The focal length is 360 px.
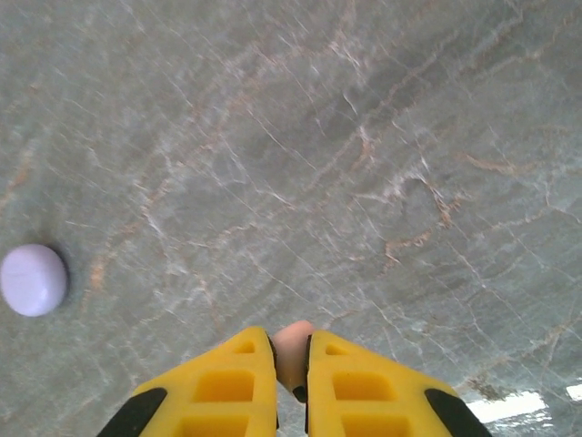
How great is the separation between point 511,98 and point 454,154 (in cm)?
3.1

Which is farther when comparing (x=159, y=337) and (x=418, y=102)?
(x=159, y=337)

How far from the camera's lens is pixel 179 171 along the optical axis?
20.9 cm

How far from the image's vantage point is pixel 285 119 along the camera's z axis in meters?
0.18

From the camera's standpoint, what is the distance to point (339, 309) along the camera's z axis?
180mm

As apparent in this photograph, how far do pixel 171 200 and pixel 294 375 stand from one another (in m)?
0.15

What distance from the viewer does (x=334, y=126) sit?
176mm

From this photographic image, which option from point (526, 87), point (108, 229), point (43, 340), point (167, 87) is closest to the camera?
point (526, 87)

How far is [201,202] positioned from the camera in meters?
0.20

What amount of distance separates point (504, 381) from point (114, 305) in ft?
0.74

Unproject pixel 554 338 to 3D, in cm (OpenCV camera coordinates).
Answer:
(10.9, 5.1, 14.8)

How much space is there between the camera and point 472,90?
154mm

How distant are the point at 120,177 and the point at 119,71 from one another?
0.07m

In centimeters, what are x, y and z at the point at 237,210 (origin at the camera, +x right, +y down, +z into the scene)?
(-3.1, -0.3, 19.7)

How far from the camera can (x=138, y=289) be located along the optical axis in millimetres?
226

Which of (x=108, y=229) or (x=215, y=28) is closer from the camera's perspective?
(x=215, y=28)

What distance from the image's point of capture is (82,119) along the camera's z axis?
0.23 meters
